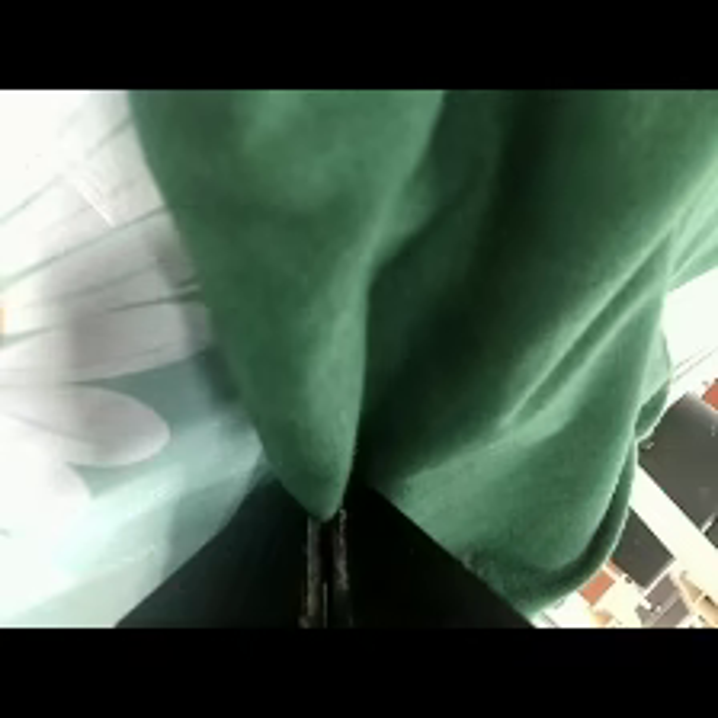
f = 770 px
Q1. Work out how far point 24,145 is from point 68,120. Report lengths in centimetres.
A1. 0.6 centimetres

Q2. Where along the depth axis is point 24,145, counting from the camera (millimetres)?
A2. 86 millimetres

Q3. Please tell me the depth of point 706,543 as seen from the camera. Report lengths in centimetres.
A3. 50.6 centimetres

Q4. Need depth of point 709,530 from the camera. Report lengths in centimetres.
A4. 52.2 centimetres

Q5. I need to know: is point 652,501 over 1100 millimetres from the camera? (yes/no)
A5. no

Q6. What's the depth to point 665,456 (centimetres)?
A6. 56.0 centimetres

